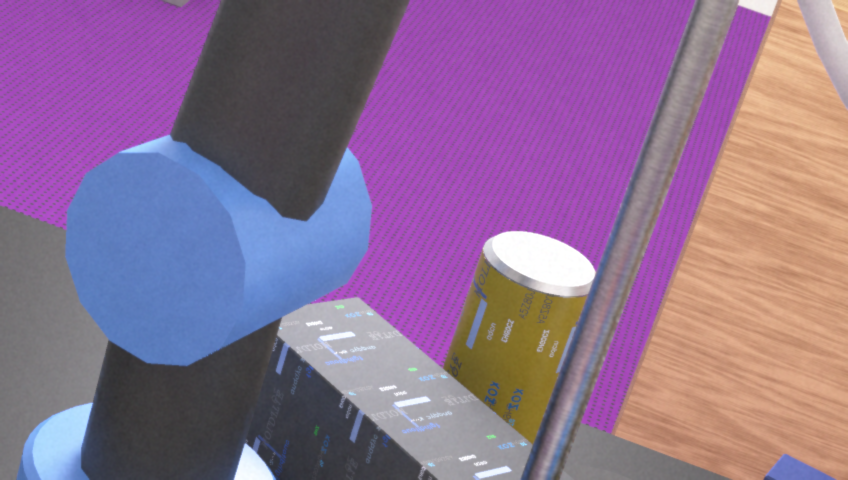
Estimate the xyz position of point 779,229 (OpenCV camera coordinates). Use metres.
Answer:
(0.481, -0.014, 2.771)

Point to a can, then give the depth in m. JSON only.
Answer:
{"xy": [519, 325], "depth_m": 1.099}

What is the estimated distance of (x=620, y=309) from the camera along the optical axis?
84.1 centimetres

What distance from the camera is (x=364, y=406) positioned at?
40.15 inches

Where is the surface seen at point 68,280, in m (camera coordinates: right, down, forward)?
(-0.208, 0.024, 1.199)

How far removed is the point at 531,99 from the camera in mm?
4341

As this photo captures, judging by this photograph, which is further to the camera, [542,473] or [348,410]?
[348,410]

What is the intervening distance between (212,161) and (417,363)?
0.236 m

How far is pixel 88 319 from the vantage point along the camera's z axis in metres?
1.166

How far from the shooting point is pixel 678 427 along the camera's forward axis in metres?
2.913

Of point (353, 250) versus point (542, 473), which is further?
point (353, 250)

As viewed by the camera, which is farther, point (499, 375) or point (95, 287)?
point (499, 375)

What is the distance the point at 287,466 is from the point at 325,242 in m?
0.185

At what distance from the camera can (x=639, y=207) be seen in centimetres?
81.9

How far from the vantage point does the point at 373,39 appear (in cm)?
85.8

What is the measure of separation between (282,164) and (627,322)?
2.672 metres

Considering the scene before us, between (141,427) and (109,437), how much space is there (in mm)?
20

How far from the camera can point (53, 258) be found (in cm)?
121.7
